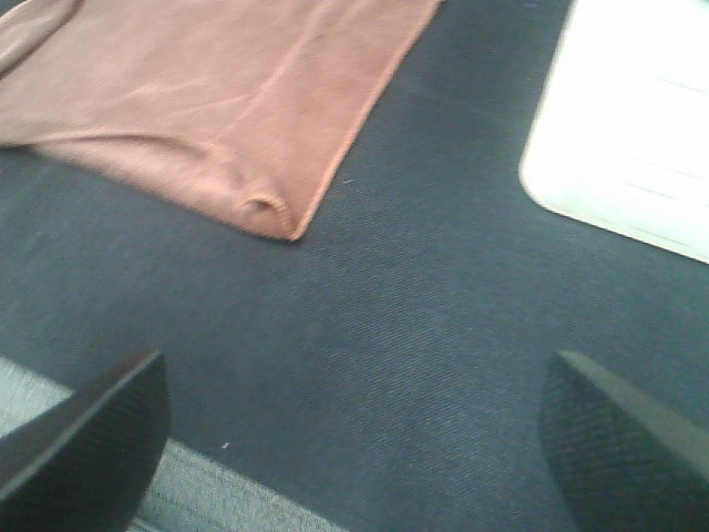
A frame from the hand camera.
farther of point (246, 151) and point (540, 359) = point (246, 151)
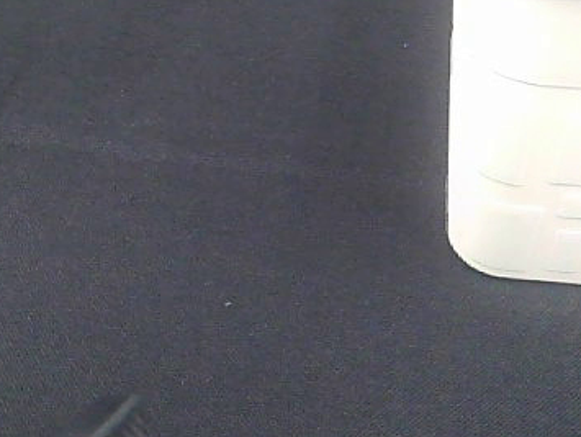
farther of point (164, 12) and point (355, 207) = point (164, 12)
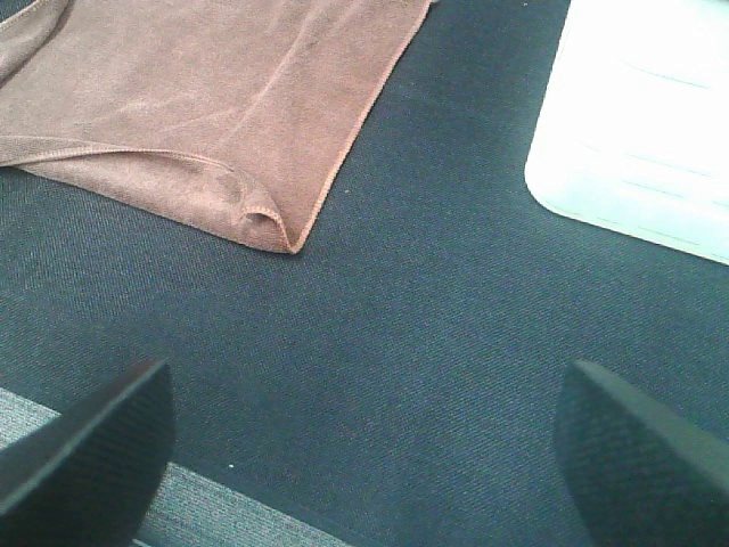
farther of point (529, 498) and point (414, 136) = point (414, 136)
